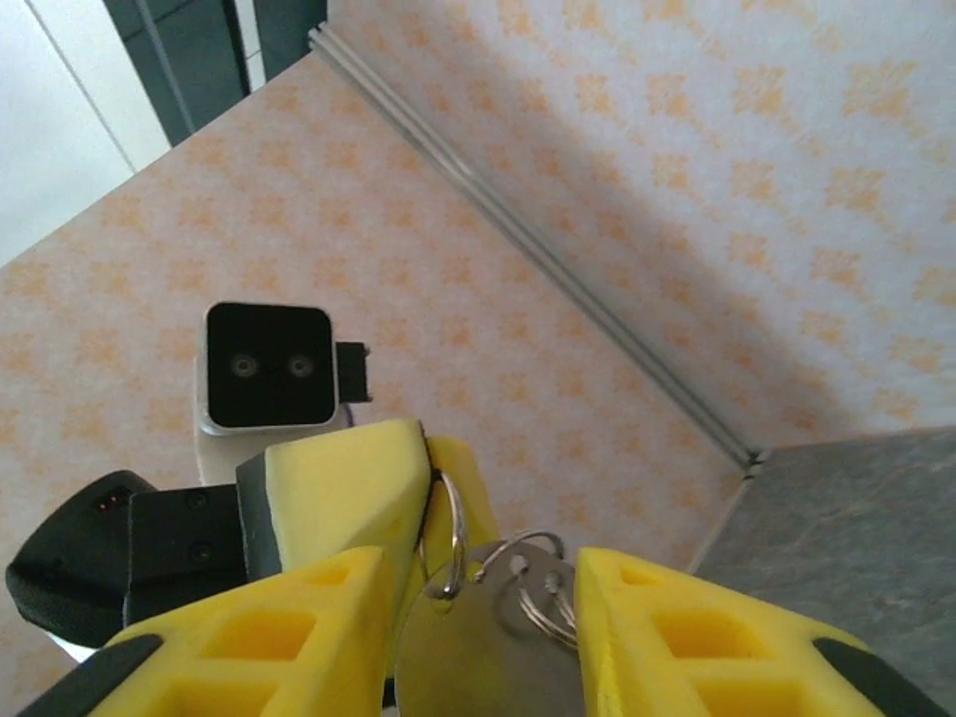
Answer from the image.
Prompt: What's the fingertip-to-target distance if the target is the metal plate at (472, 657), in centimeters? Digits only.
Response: 2.2

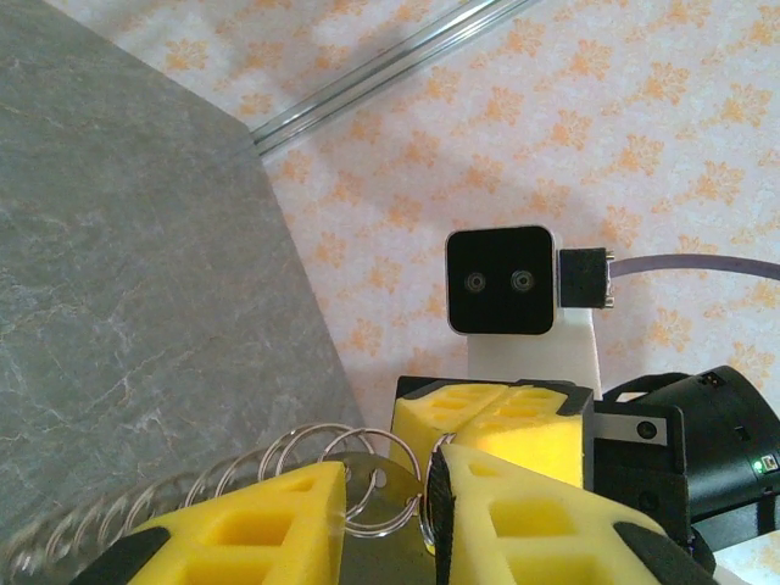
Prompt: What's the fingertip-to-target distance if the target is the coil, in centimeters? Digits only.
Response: 24.4

